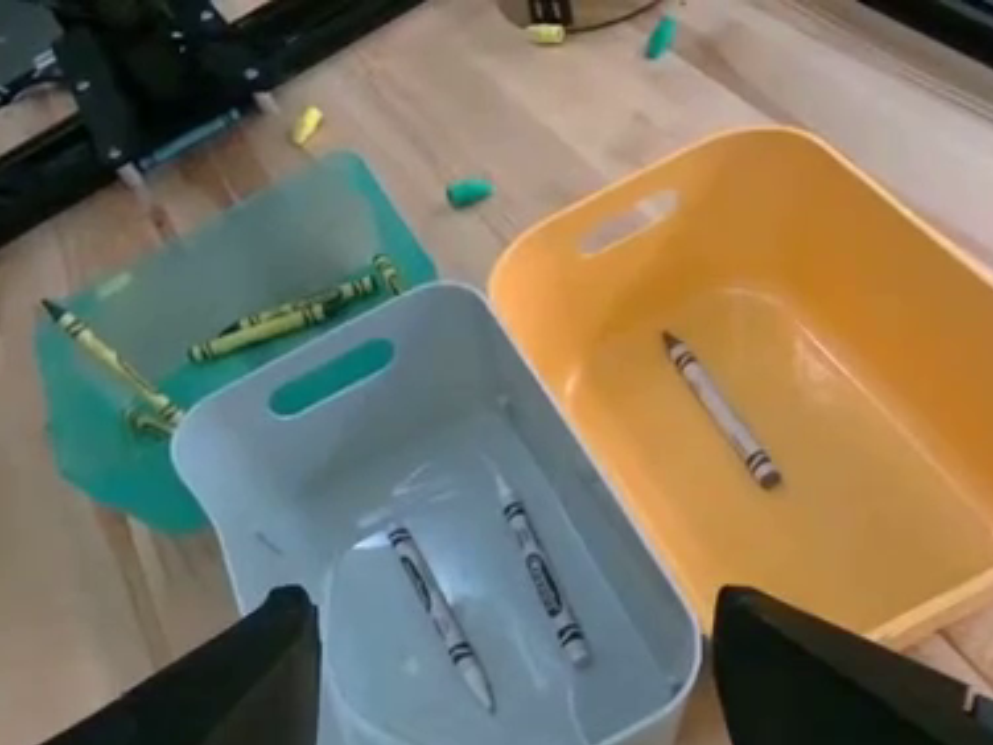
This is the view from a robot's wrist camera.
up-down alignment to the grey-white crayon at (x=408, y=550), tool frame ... Down by 0.107 metres
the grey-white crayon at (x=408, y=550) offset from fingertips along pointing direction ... 0.243 metres
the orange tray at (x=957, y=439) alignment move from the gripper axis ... Right by 0.181 metres; down by 0.045 metres
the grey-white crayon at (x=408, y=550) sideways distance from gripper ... Left by 0.029 metres
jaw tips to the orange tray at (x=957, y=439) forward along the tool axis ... 0.210 metres
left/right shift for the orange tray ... Right by 0.181 metres
